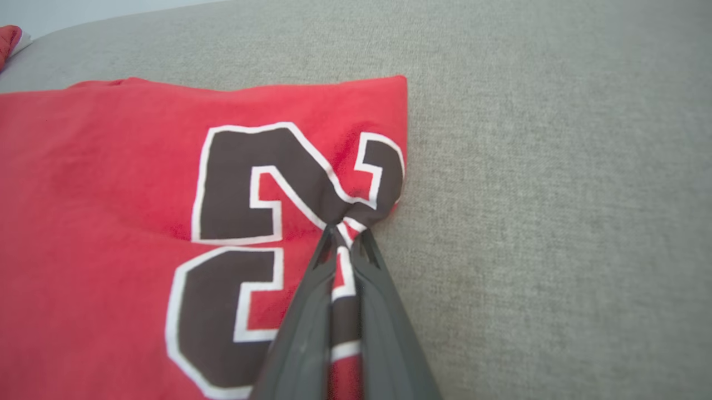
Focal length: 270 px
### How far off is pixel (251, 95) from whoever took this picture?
Approx. 12 cm

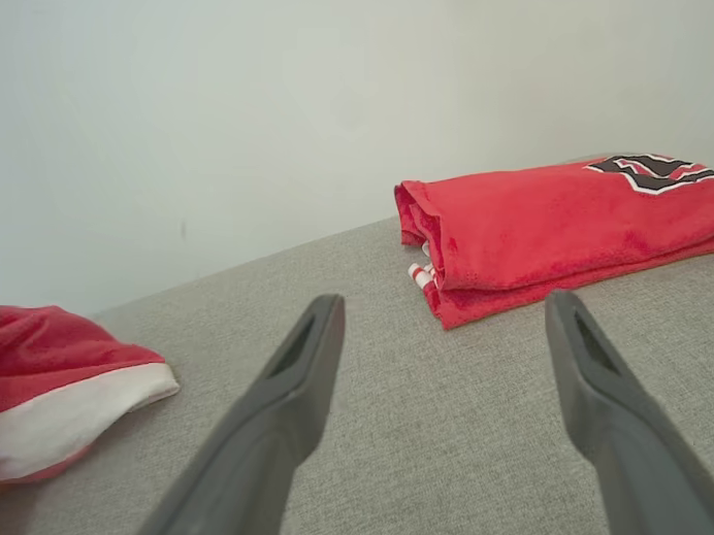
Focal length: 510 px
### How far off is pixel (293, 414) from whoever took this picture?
Approx. 9 cm

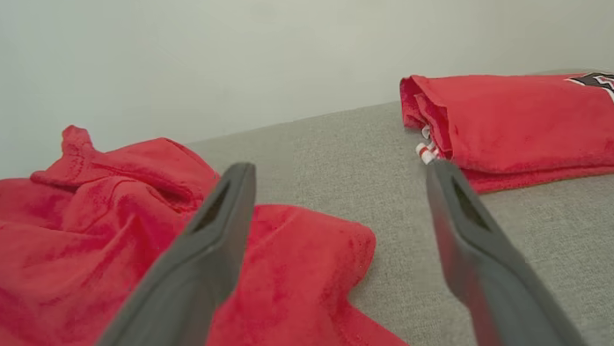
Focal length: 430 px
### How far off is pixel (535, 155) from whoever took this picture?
Approx. 28 cm

